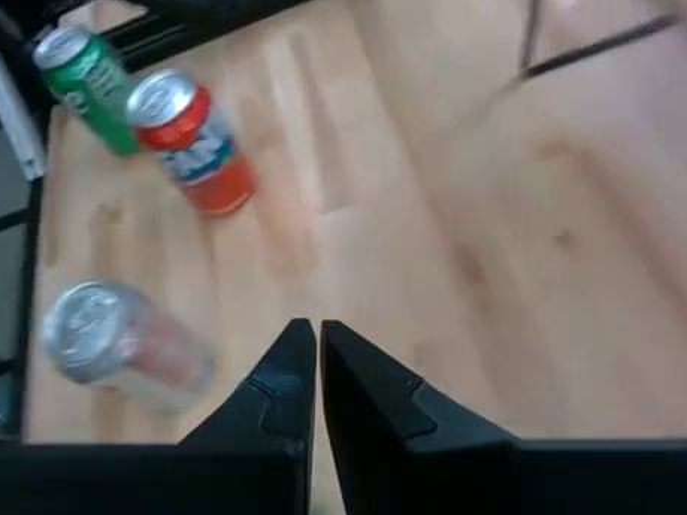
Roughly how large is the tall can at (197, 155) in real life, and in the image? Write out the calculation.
Actual size ≈ 12.5 cm
Endpoints: (151, 75), (230, 210)
Size in the image = √((230 - 151)² + (210 - 75)²) = 156 px
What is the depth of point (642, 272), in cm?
31.2
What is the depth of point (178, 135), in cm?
34.3
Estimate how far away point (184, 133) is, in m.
0.344
